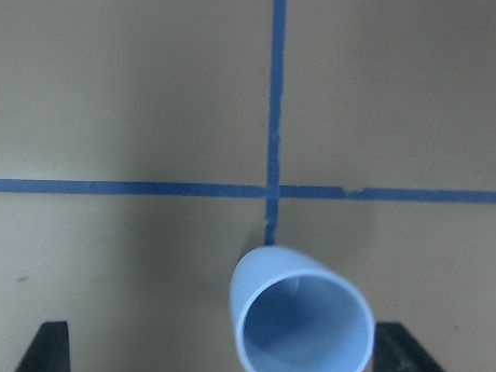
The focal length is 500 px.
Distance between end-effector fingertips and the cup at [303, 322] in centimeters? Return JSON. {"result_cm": 22.3}
